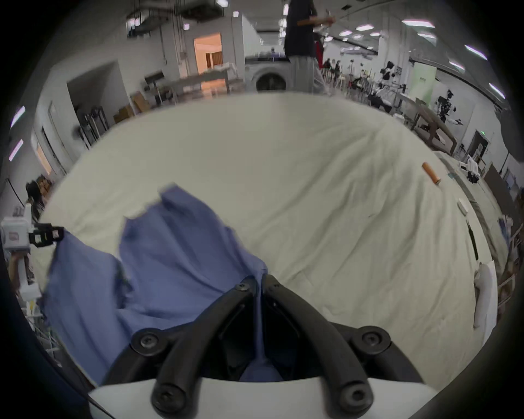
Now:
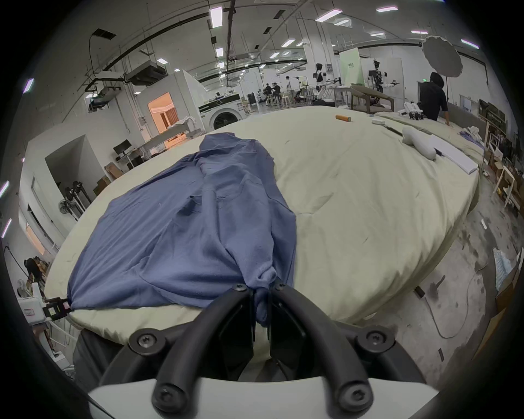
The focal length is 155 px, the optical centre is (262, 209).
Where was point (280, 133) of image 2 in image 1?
[353, 168]
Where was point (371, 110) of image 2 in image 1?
[433, 143]
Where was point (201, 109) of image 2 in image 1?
[247, 60]
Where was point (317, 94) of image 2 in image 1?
[378, 91]
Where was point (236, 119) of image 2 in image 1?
[284, 85]
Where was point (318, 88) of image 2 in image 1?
[380, 85]
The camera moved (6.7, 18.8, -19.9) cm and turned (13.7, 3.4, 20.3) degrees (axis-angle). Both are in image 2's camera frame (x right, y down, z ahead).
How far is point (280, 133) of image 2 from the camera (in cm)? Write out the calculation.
Match in image 1: (353, 168)
Lens distortion: too large to triangulate
Depth: about 47.8 cm
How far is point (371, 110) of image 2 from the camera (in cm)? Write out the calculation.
Match in image 1: (433, 143)
Lens distortion: too large to triangulate
Depth: about 135.9 cm
